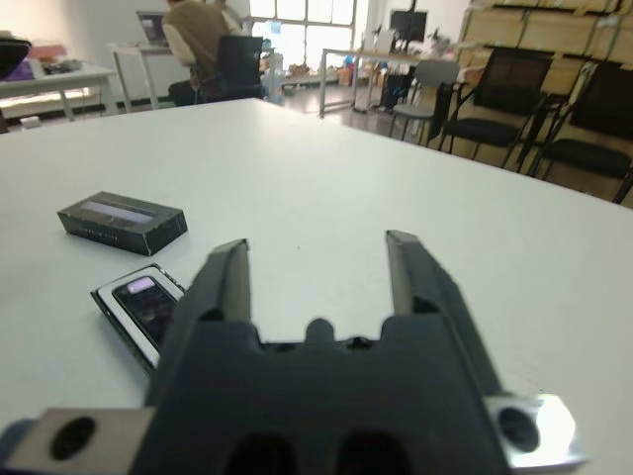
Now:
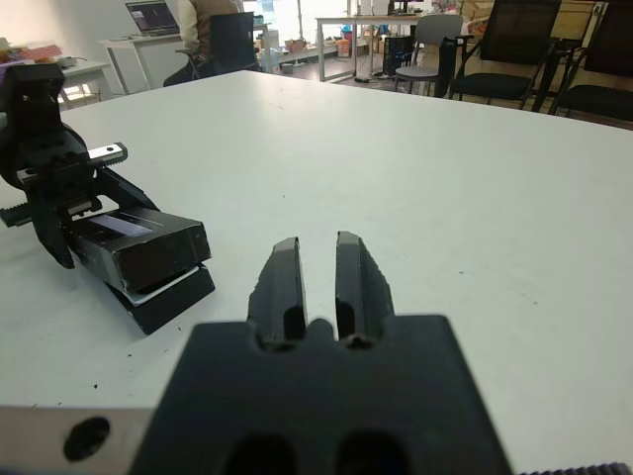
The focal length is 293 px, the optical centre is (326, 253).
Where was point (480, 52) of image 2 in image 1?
[473, 99]
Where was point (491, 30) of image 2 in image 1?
[485, 79]
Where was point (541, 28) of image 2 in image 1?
[532, 82]
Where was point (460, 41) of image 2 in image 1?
[456, 86]
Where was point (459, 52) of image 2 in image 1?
[454, 98]
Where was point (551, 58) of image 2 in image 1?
[540, 112]
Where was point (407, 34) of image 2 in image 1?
[406, 72]
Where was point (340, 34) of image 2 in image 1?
[342, 64]
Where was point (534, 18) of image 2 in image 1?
[526, 72]
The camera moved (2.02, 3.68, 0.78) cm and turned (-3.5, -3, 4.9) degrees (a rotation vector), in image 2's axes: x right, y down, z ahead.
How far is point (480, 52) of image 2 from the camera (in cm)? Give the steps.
Match in image 1: (473, 99)
Lens distortion: small
With the camera's turn undone = (473, 99) rotated by (3.5, 3, -4.9) degrees = (483, 57)
Parallax in y = 57 - 52 = 5 px, too small to triangulate
Depth ≈ 203.8 cm
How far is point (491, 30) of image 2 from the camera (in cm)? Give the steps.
Match in image 1: (485, 79)
Lens distortion: small
With the camera's turn undone = (485, 79) rotated by (3.5, 3, -4.9) degrees = (495, 33)
Parallax in x = 495 - 491 = 4 px, too small to triangulate
Depth ≈ 196.0 cm
